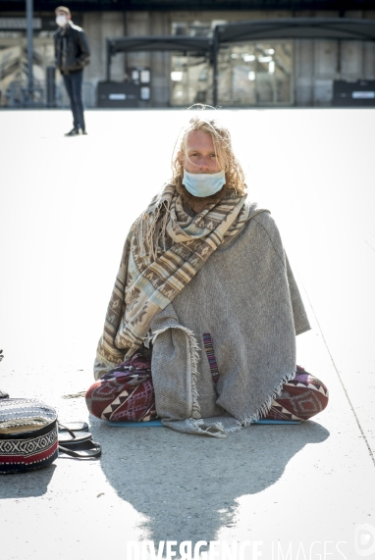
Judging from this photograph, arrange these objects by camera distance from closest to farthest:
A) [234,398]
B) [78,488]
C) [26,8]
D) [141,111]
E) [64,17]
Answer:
1. [78,488]
2. [234,398]
3. [64,17]
4. [141,111]
5. [26,8]

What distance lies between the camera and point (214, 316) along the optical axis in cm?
379

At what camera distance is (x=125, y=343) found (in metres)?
3.94

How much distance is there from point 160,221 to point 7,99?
98.6ft

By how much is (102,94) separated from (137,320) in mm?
24019

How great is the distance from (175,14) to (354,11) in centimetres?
631

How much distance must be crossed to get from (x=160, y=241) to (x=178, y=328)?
0.38m

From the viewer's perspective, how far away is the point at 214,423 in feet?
12.1

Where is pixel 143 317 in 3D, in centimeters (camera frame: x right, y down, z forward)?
(-18, 15, 383)

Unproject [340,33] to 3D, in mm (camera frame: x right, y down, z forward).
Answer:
(4591, -7410, 28689)

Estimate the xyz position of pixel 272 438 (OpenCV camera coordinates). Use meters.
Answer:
(0.32, 0.61, 3.64)

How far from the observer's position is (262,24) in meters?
28.5

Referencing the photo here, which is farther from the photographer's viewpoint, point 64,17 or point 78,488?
point 64,17

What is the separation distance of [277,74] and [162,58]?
4109 mm

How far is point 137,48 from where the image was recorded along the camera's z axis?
98.6 feet

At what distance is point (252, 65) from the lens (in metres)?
33.3

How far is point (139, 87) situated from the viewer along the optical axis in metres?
27.7

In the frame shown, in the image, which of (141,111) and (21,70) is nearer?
(141,111)

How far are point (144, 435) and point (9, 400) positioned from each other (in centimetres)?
55

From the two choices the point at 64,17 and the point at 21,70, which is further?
the point at 21,70

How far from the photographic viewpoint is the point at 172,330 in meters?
3.77

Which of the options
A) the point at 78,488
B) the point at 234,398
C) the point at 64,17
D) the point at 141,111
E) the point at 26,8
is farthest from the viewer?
the point at 26,8

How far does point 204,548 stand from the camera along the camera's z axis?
2714 millimetres
